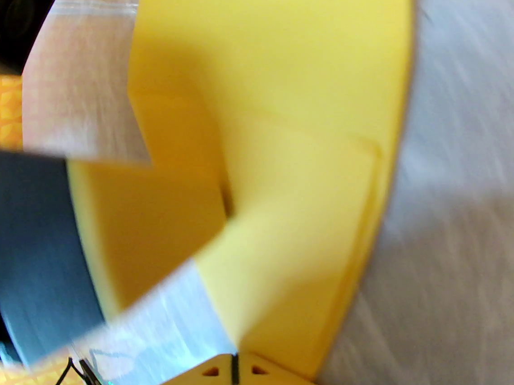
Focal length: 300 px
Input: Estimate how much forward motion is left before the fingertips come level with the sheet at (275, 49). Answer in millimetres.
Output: 12 mm.
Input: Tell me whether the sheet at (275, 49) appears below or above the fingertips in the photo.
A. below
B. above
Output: B. above
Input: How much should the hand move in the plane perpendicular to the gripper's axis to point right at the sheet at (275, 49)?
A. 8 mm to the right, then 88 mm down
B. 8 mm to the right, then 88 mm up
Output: B. 8 mm to the right, then 88 mm up
